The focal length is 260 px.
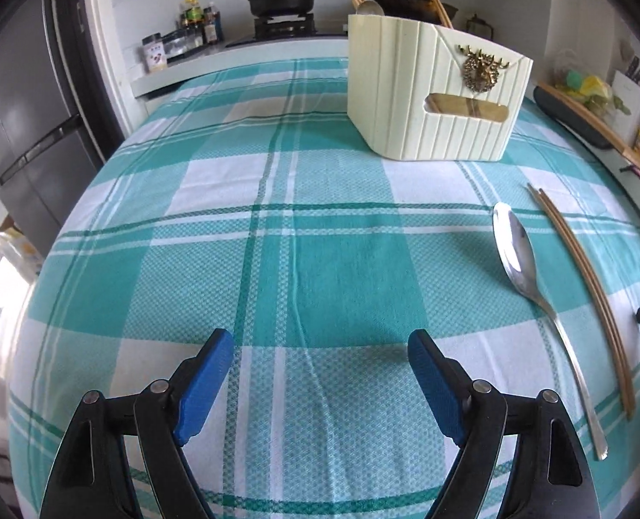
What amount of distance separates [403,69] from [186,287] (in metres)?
0.206

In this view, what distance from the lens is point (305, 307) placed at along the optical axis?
0.435ft

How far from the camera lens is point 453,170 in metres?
0.204

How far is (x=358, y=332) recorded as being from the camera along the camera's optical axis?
0.124 m

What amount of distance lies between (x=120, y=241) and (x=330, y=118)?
0.803 feet

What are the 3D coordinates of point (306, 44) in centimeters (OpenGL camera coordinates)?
(-2.9, 48.1, -44.2)

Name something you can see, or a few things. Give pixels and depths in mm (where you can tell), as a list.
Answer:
- holder (432, 100): 164 mm
- chopsticks (595, 287)
- spoon (530, 288): 127 mm

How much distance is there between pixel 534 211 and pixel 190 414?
274 millimetres

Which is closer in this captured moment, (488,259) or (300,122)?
(488,259)

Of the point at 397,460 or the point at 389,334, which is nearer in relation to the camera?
the point at 397,460

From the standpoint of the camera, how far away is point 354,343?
12.1cm

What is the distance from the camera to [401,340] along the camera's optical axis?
4.74 inches

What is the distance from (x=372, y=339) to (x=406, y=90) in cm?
17.2

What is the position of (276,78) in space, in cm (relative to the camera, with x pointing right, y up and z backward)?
(-7.9, 33.0, -39.3)

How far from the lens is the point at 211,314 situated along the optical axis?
0.428 ft

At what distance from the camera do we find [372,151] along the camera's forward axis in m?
0.221

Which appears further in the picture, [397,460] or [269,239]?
[269,239]

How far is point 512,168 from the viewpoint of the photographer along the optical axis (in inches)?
8.54
